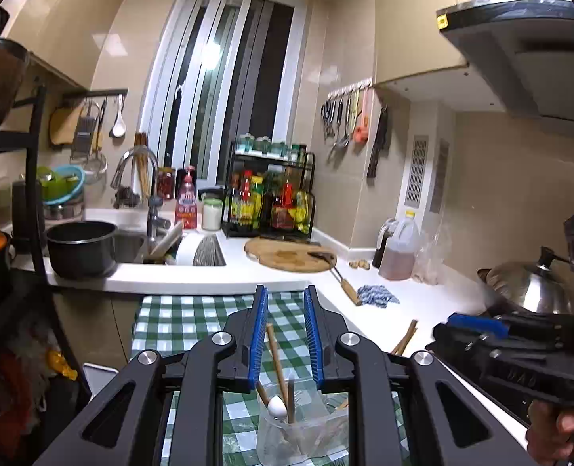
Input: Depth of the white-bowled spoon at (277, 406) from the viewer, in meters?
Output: Around 0.173 meters
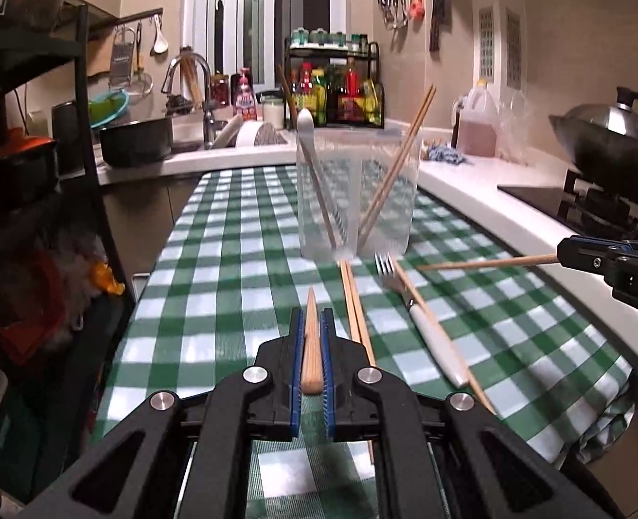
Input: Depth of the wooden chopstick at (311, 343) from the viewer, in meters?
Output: Around 0.120 meters
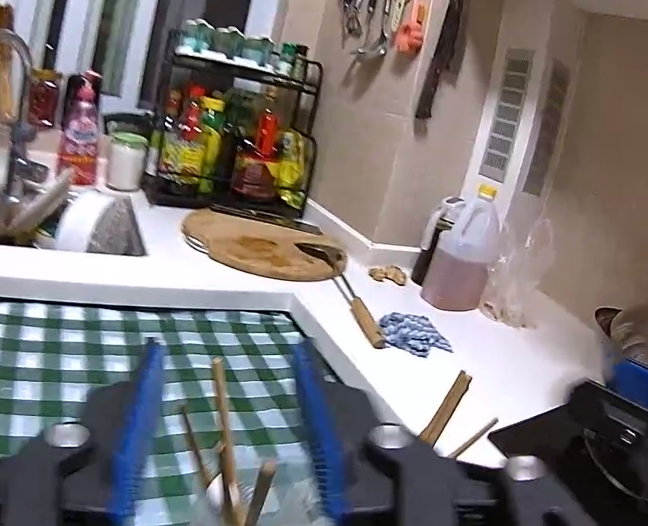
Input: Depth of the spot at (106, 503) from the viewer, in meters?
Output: Around 0.059 meters
